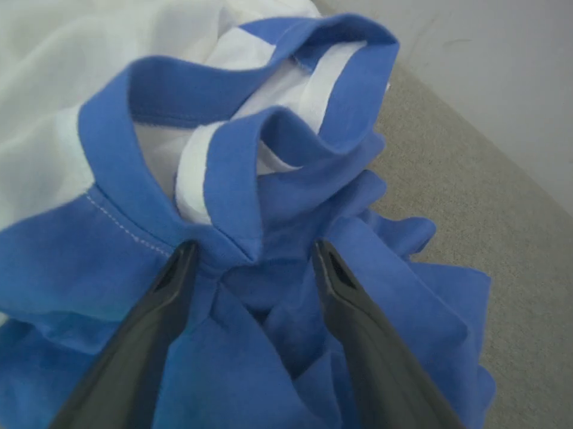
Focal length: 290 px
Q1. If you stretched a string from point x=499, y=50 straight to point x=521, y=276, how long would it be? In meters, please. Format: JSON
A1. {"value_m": 0.263}

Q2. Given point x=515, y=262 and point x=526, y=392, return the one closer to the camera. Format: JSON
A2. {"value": "point x=526, y=392"}

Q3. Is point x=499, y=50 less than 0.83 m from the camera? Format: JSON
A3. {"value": true}

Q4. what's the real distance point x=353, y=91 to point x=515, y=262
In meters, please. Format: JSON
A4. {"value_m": 0.217}

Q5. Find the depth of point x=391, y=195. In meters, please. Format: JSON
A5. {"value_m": 0.222}

